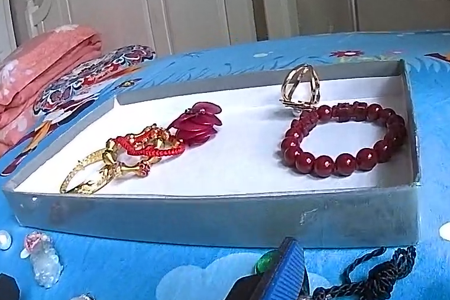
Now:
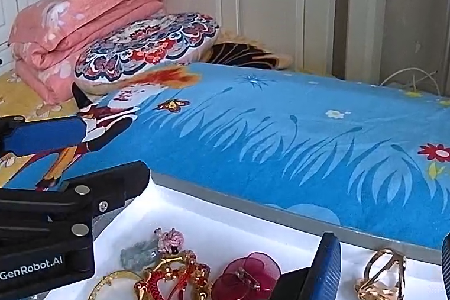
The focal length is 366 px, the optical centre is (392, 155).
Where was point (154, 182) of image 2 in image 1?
[119, 103]
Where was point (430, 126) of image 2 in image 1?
[339, 44]
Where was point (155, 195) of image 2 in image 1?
[121, 111]
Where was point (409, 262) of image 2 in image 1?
[322, 83]
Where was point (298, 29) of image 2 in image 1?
[225, 40]
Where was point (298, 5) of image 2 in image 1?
[221, 19]
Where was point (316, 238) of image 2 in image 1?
[249, 90]
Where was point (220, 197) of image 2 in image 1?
[173, 87]
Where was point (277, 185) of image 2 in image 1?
hidden
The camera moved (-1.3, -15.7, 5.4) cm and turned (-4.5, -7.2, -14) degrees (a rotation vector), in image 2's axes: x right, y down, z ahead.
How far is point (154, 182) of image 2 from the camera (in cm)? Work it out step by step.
Match in image 1: (119, 103)
Lens distortion: too large to triangulate
Estimated depth: about 25.6 cm
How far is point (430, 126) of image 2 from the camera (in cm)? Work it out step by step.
Match in image 1: (339, 44)
Lens distortion: too large to triangulate
Estimated depth: about 41.0 cm
